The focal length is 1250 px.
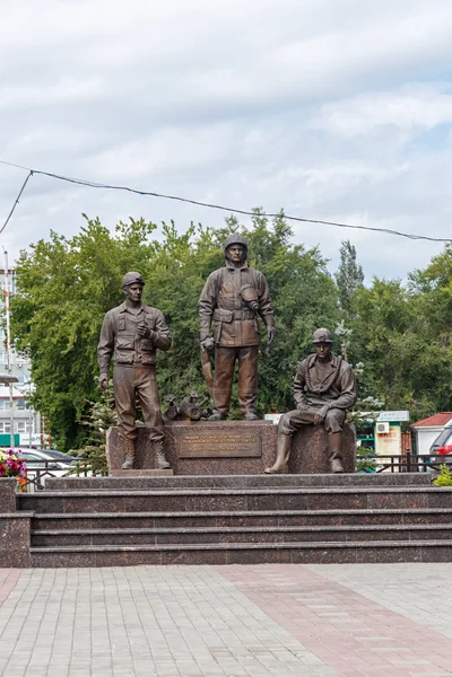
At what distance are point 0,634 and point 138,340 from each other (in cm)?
623

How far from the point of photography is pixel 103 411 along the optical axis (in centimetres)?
2142

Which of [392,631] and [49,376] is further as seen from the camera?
[49,376]

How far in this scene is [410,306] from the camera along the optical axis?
194ft

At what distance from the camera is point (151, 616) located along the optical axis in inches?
367

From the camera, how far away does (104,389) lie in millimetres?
15086

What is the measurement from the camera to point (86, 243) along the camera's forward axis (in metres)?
45.6

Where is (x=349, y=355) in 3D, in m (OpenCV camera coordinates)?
(4.18, 0.59, 42.25)

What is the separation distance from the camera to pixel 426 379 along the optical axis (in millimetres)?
57062

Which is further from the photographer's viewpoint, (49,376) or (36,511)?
(49,376)

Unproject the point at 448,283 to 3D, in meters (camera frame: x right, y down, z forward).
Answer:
(10.95, -2.70, 61.72)

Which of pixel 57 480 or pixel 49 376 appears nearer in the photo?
pixel 57 480

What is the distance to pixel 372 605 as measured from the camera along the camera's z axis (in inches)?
384

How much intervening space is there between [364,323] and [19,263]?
1724 centimetres

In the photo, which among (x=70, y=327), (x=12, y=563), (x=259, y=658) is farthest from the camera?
(x=70, y=327)

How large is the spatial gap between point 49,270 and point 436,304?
21142 millimetres

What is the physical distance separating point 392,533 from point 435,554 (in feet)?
1.63

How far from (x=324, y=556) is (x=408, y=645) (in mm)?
5180

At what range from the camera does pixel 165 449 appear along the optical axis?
1456cm

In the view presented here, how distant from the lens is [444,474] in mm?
14336

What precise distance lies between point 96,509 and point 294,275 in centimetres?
2844

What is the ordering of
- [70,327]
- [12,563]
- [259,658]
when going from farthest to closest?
[70,327] → [12,563] → [259,658]

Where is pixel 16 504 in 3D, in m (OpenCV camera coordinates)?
(-2.23, 1.77, 13.29)
